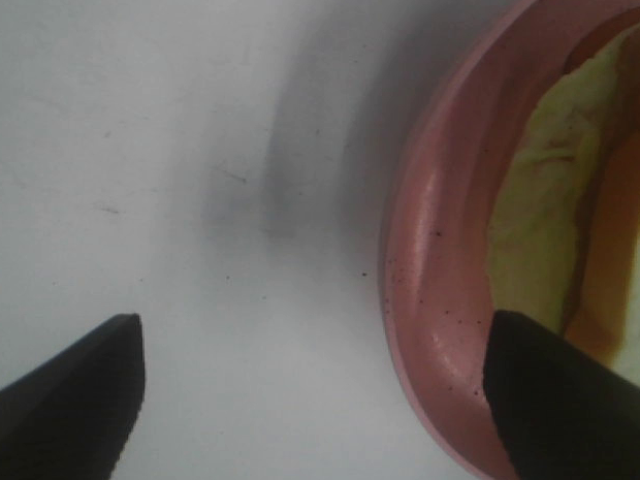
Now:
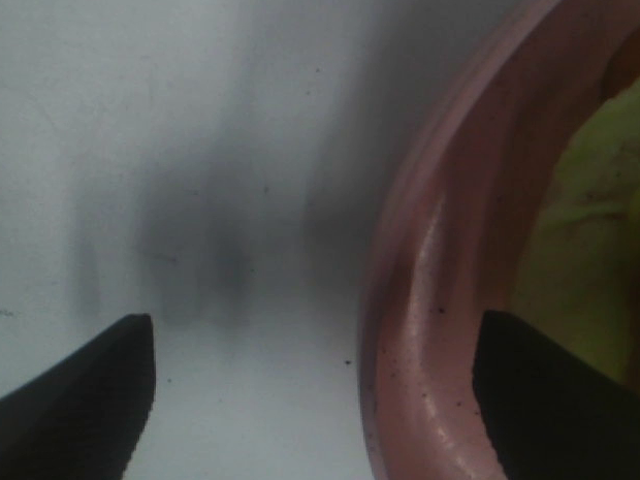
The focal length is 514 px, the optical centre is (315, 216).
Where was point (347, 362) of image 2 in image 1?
[364, 274]
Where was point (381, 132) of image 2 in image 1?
[404, 96]
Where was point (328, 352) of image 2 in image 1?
[350, 266]
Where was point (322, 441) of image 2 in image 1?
[338, 341]
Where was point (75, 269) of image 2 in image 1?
[171, 180]
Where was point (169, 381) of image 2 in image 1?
[228, 278]
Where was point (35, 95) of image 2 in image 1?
[163, 45]
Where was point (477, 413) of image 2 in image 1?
[460, 319]
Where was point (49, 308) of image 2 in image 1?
[147, 209]
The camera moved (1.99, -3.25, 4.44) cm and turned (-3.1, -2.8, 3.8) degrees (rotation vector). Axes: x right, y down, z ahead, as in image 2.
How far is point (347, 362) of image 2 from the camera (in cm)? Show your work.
Match in image 1: (364, 274)
Lens distortion: small
Without the rotation = (364, 274) rotated by (3.1, 2.8, -3.8) degrees = (392, 242)
Parallax in y = 242 - 362 = -120 px
Pixels from centre = 242 - 216 = 26 px
Depth = (focal length × move down - pixels from centre × move ahead) / parallax = (514 × (-3.25) - 26 × 4.44) / (-120) = (-1670.5 - 115.44) / (-120) = -1785.94 / (-120) = 14.9 cm
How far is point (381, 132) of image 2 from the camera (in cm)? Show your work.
Match in image 1: (404, 96)
Lens distortion: small
Without the rotation = (404, 96) rotated by (3.1, 2.8, -3.8) degrees = (422, 58)
Parallax in y = 58 - 132 = -74 px
Pixels from centre = 58 - 216 = -158 px
Depth = (focal length × move down - pixels from centre × move ahead) / parallax = (514 × (-3.25) - (-158) × 4.44) / (-74) = (-1670.5 - (-701.52)) / (-74) = -968.98 / (-74) = 13.1 cm
